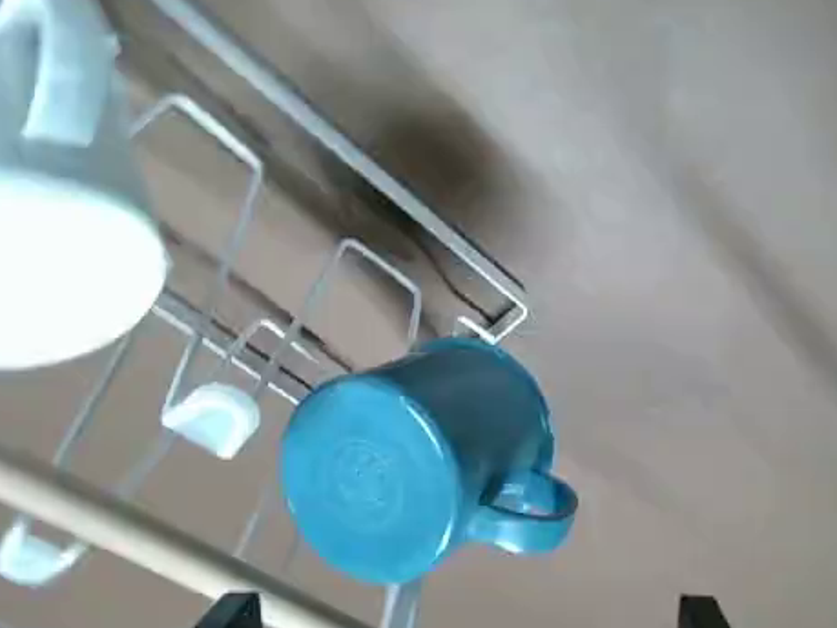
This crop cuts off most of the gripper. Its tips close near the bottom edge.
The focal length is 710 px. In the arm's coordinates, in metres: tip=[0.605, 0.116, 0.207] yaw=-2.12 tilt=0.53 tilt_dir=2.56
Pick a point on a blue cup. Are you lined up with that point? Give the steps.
Blue cup: pixel (414, 459)
Spot straight below the gripper: (507, 209)
Error right in the picture ~ -0.020 m
Error up in the picture ~ -0.004 m
Picture right, in the arm's axes = (cos(yaw), sin(yaw)) = (cos(-2.12), sin(-2.12)) = (-0.522, -0.853)
Picture up, in the arm's axes = (-sin(yaw), cos(yaw)) = (0.853, -0.522)
Move = error right * picture right + error up * picture up = -0.020 * (-0.522, -0.853) + (-0.004) * (0.853, -0.522) = (0.007, 0.019) m
Goal = tip + move = (0.605, 0.116) + (0.007, 0.019) = (0.612, 0.135) m
Distance to move = sqrt(0.007**2 + 0.019**2) = 0.02025 m
Lined up (within 0.02 m)? 0.02025 >= 0.02, so no
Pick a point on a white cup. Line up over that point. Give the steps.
White cup: pixel (24, 240)
Spot straight below the gripper: (507, 209)
Error right in the picture ~ -0.099 m
Error up in the picture ~ 0.067 m, ignoring height (the point only appears below the landing spot because of the viewpoint)
Picture right, in the arm's axes = (cos(yaw), sin(yaw)) = (cos(-2.12), sin(-2.12)) = (-0.522, -0.853)
Picture up, in the arm's axes = (-sin(yaw), cos(yaw)) = (0.853, -0.522)
Move = error right * picture right + error up * picture up = -0.099 * (-0.522, -0.853) + 0.067 * (0.853, -0.522) = (0.109, 0.049) m
Goal = tip + move = (0.605, 0.116) + (0.109, 0.049) = (0.714, 0.165) m
Distance to move = sqrt(0.109**2 + 0.049**2) = 0.120 m
Lined up before moving (within 0.02 m)? 0.120 >= 0.02, so no
